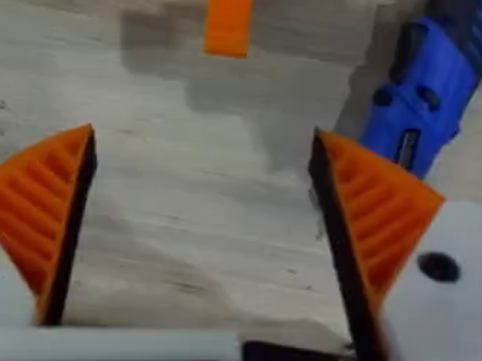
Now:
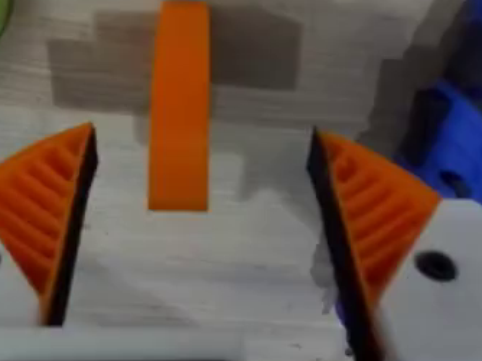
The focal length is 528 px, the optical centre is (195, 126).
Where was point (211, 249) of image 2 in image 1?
[229, 164]
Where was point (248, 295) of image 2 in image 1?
[255, 213]
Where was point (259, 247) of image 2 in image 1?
[268, 166]
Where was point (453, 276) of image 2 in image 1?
on the gripper
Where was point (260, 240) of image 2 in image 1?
[270, 159]
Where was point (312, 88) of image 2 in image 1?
[323, 23]
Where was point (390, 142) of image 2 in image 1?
[381, 77]
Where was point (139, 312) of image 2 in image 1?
[161, 222]
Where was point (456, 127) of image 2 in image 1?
[431, 50]
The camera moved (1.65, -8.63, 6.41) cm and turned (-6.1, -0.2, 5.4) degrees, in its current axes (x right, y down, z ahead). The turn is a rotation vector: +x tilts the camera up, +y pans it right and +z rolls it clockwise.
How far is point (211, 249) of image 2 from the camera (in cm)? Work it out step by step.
Same point in image 1: (229, 164)
Lens distortion: small
With the camera's turn undone = (229, 164) rotated by (6.1, 0.2, -5.4) degrees = (232, 104)
Disparity in y = 104 - 249 = -145 px
Pixels from centre = 104 - 126 = -22 px
Depth = (focal length × move down - pixels from centre × move ahead) / disparity = (528 × (-8.63) - (-22) × 6.41) / (-145) = (-4556.64 - (-141.02)) / (-145) = -4415.62 / (-145) = 30.5 cm
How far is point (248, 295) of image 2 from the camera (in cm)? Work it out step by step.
Same point in image 1: (255, 213)
Lens distortion: small
With the camera's turn undone = (255, 213) rotated by (6.1, 0.2, -5.4) degrees = (261, 150)
Disparity in y = 150 - 295 = -145 px
Pixels from centre = 150 - 126 = 24 px
Depth = (focal length × move down - pixels from centre × move ahead) / disparity = (528 × (-8.63) - 24 × 6.41) / (-145) = (-4556.64 - 153.84) / (-145) = -4710.48 / (-145) = 32.5 cm
